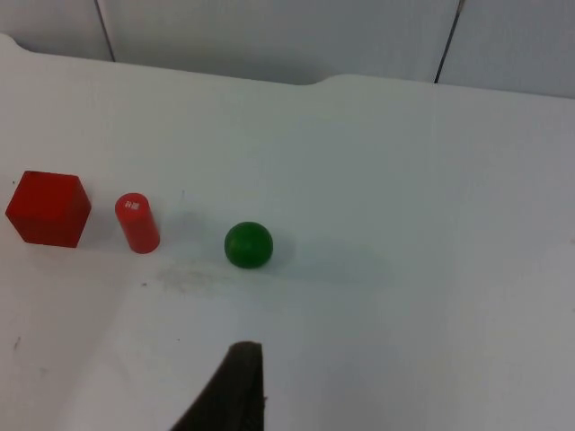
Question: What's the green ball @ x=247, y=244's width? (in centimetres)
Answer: I'd say 4.4 centimetres.

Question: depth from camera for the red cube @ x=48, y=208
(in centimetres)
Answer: 48.4 centimetres from the camera.

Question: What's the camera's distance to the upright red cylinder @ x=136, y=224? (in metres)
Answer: Maybe 0.477 metres.

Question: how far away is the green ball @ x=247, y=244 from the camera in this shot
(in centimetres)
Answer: Depth: 48.7 centimetres.

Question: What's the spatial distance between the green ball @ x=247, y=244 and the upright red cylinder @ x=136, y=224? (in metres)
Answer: About 0.098 metres apart.

